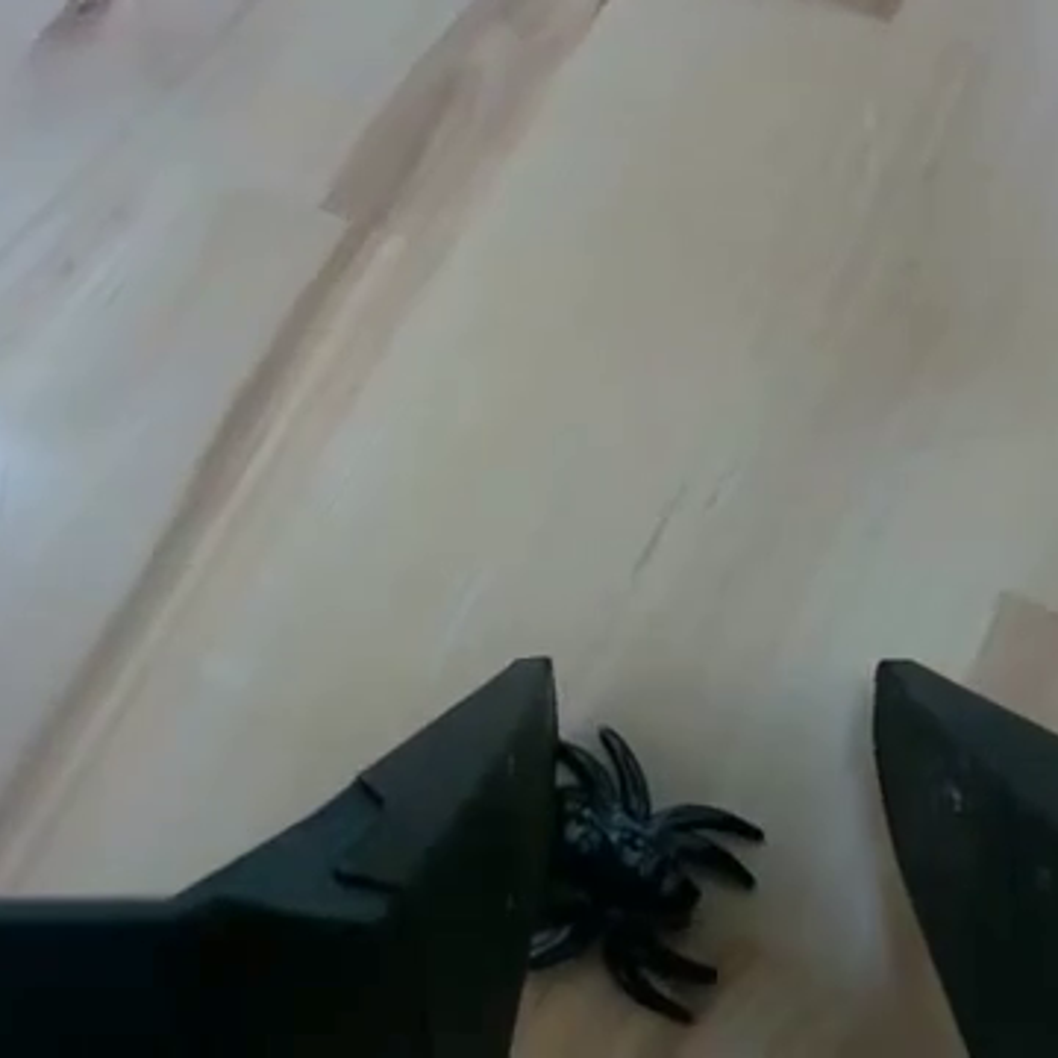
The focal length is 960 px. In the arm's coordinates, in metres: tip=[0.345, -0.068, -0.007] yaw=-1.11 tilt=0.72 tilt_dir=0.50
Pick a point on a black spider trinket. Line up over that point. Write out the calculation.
Black spider trinket: pixel (639, 871)
Going straight down, the gripper lands at: (718, 708)
Offset right in the picture ≈ -0.010 m
Offset up in the picture ≈ -0.017 m
Picture right, in the arm's axes = (cos(yaw), sin(yaw)) = (cos(-1.11), sin(-1.11)) = (0.445, -0.896)
Picture up, in the arm's axes = (-sin(yaw), cos(yaw)) = (0.896, 0.445)
Move = offset right × picture right + offset up × picture up = -0.010 × (0.445, -0.896) + (-0.017) × (0.896, 0.445) = (-0.020, 0.001) m
Goal = tip + move = (0.345, -0.068) + (-0.020, 0.001) = (0.325, -0.067) m
Distance to move = √((-0.020)² + 0.001²) = 0.02002 m
Lined up already (within 0.02 m)? 0.02002 ≥ 0.02, so no
